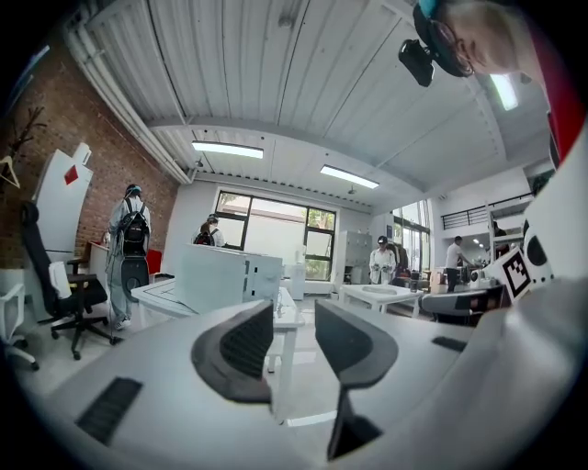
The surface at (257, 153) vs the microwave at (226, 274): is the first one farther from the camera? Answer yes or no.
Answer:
yes
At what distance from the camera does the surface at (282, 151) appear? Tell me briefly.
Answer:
That's 2.31 m.
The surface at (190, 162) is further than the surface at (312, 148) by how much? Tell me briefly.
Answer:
The surface at (190, 162) sits 0.71 m further back.
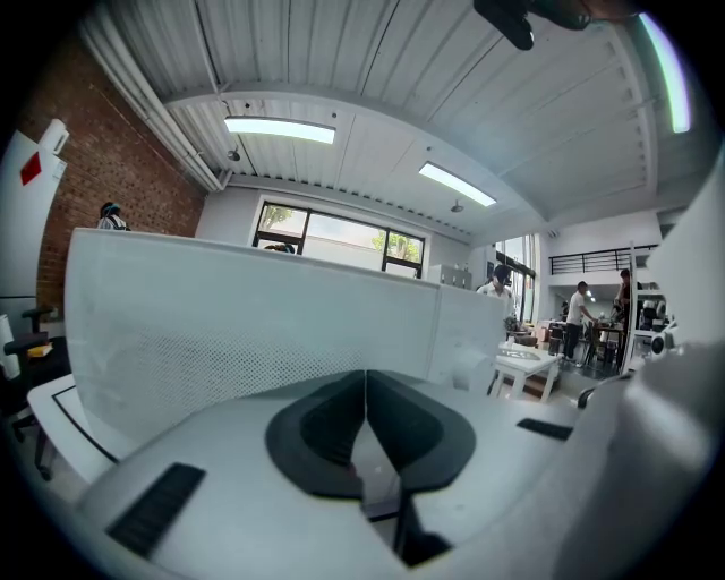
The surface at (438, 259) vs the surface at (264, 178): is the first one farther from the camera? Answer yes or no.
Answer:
yes
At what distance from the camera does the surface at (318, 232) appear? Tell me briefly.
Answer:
That's 3.08 m.
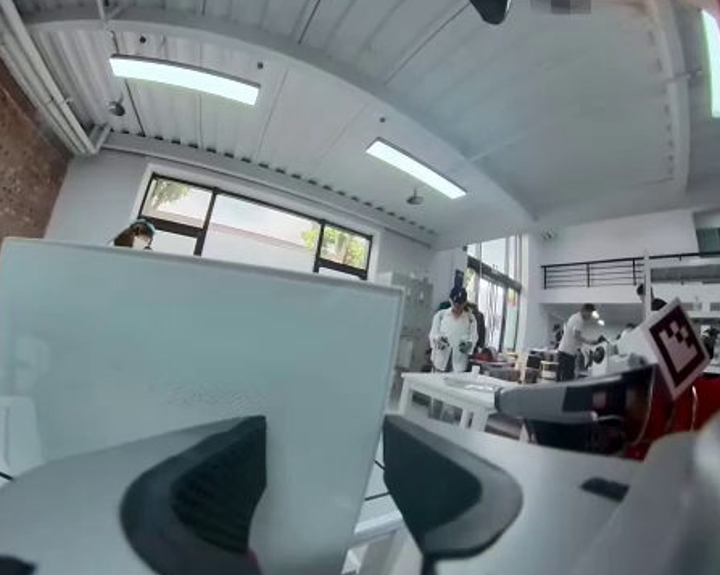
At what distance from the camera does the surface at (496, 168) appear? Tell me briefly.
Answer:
That's 2.41 m.
